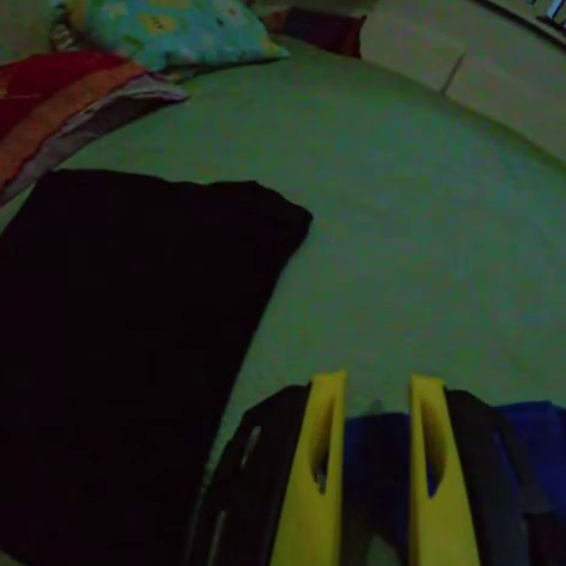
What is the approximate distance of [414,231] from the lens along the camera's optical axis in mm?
546

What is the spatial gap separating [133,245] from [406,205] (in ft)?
1.489

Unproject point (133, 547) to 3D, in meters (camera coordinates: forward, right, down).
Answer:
(0.210, -0.140, 0.195)

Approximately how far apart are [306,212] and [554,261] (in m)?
0.586

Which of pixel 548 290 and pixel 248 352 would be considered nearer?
pixel 248 352

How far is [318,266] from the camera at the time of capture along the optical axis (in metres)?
0.445

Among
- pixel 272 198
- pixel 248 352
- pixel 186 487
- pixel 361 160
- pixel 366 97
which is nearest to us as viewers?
pixel 186 487

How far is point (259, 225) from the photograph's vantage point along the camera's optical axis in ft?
1.485

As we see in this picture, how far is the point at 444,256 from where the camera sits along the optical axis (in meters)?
0.511

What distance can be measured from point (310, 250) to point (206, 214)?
0.147 metres

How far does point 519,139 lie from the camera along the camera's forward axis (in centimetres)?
153.9

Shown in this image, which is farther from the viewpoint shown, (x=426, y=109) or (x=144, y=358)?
(x=426, y=109)

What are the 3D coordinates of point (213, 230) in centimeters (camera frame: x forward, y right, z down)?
(44.0, -8.8, -6.8)

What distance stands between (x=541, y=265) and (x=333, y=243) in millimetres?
473

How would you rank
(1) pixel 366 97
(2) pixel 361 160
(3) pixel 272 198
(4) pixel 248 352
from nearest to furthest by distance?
(4) pixel 248 352 < (3) pixel 272 198 < (2) pixel 361 160 < (1) pixel 366 97

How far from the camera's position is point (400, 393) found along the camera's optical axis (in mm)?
324

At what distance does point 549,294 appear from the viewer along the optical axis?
1.679 feet

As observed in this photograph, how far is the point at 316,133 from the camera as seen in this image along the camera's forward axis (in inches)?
30.76

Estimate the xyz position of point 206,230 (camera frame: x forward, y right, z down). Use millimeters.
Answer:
(440, -97, -69)

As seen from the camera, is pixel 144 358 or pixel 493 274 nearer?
pixel 144 358

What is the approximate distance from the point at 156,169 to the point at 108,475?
0.500 metres

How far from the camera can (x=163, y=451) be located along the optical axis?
26.5 cm

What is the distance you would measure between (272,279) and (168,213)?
17.6 cm
